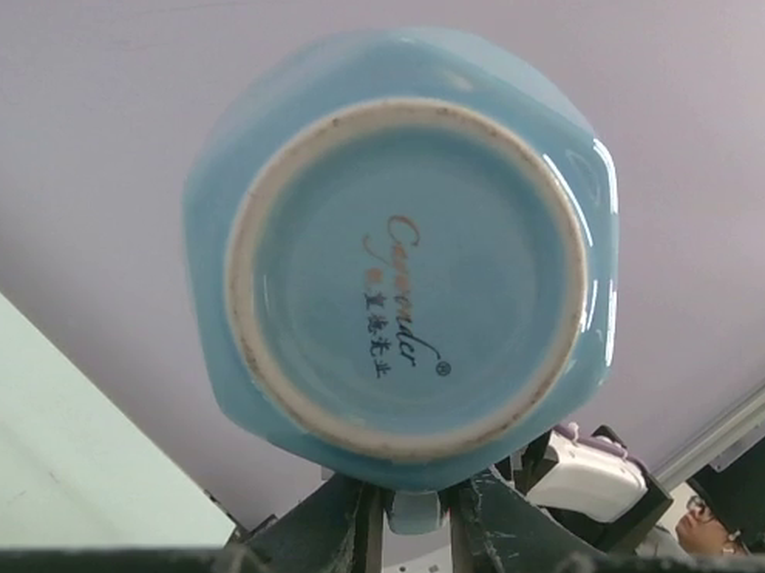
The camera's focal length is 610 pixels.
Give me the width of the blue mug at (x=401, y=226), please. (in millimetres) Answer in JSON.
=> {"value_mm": 62}
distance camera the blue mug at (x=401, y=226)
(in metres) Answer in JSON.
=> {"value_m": 0.083}
